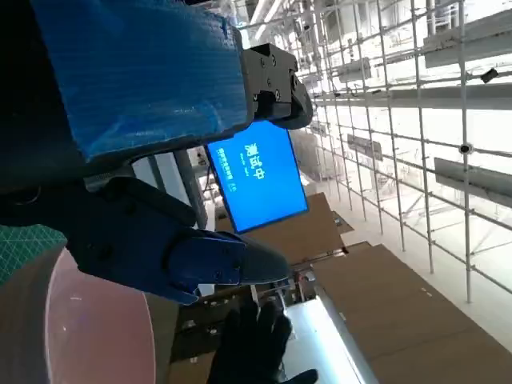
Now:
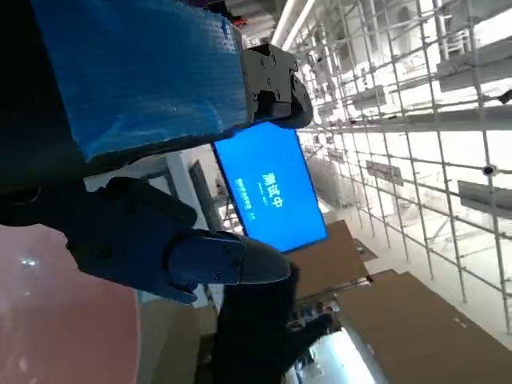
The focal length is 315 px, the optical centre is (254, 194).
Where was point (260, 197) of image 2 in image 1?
[241, 167]
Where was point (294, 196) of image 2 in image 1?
[277, 169]
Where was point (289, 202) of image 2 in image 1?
[271, 175]
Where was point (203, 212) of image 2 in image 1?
[183, 182]
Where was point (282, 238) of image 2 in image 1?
[262, 210]
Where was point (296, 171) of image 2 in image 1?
[279, 143]
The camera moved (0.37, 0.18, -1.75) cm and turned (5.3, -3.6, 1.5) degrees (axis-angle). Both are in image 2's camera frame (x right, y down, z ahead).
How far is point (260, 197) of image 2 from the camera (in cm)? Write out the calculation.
Same point in image 1: (241, 167)
Lens distortion: small
With the camera's turn undone = (241, 167) rotated by (-5.3, 3.6, -1.5) degrees = (261, 196)
Parallax in x = 261 - 260 = 1 px, too small to triangulate
Depth by eye ≈ 137.0 cm
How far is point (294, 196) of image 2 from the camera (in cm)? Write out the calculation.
Same point in image 1: (277, 169)
Lens distortion: small
With the camera's turn undone = (277, 169) rotated by (-5.3, 3.6, -1.5) degrees = (297, 197)
Parallax in x = 297 - 294 = 3 px, too small to triangulate
Depth by eye ≈ 140.1 cm
